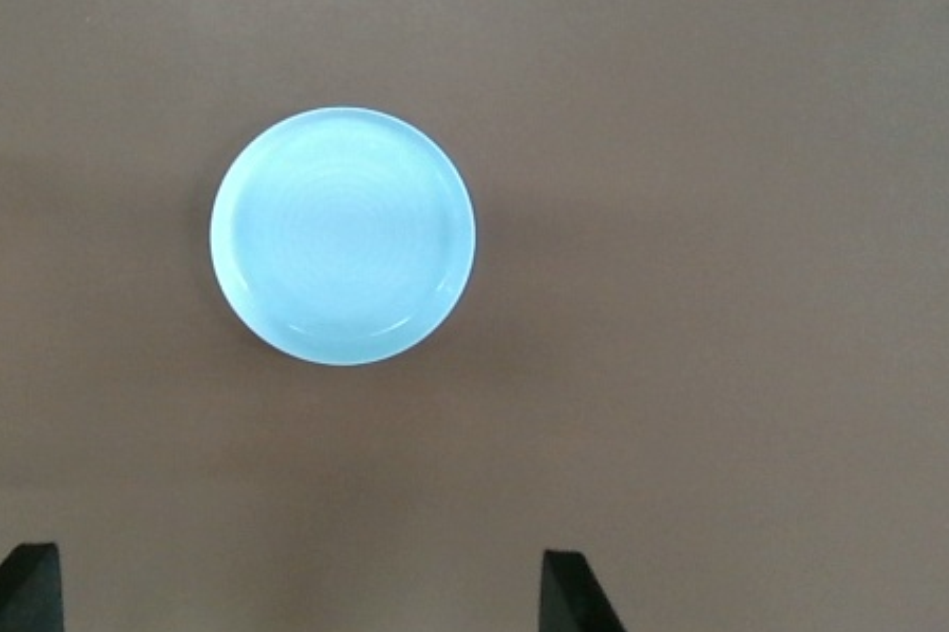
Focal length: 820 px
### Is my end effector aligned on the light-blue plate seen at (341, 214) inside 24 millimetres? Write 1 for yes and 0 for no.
0

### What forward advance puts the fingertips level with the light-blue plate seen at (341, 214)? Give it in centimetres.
42.9

